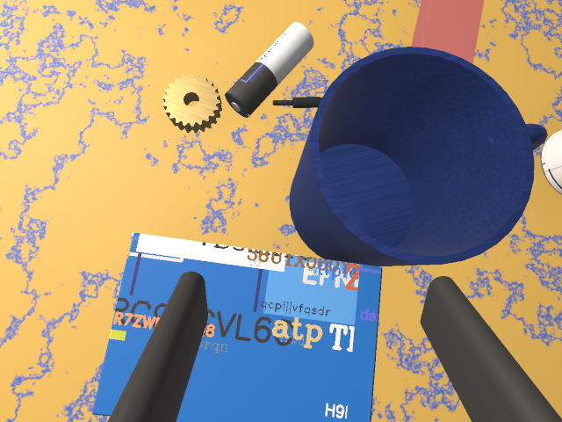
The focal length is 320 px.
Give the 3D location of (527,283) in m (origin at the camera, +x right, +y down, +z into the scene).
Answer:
(0.163, 0.048, 0.214)

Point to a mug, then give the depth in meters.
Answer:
(413, 163), 0.203 meters

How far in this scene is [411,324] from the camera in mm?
205

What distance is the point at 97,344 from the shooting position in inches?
7.59

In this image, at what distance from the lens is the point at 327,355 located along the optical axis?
133 mm

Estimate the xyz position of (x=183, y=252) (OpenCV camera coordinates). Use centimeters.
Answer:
(-4.2, 1.8, 13.7)

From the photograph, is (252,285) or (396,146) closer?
(252,285)

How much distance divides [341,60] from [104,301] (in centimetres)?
22.8

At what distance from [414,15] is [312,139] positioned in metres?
0.199

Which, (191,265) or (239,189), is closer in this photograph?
(191,265)

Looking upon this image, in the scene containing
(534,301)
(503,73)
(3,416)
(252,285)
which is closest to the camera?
(252,285)

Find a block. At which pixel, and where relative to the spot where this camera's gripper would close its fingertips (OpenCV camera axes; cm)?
(449, 26), offset (10.1, -15.2, 10.9)

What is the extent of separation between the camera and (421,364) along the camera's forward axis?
201 millimetres

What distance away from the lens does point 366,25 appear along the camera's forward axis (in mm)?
243

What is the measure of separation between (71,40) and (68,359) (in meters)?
0.211

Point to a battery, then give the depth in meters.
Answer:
(270, 69), 0.209 meters

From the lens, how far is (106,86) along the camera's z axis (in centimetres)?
22.3

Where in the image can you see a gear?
[188, 95]

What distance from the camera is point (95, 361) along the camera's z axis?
19.1 centimetres

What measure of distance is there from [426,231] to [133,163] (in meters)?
0.188

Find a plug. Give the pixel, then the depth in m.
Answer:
(300,102), 0.221 m

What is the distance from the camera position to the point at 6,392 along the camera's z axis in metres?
0.185

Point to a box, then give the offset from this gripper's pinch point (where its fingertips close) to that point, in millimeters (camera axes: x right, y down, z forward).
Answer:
[255,332], offset (-22, 21, 27)
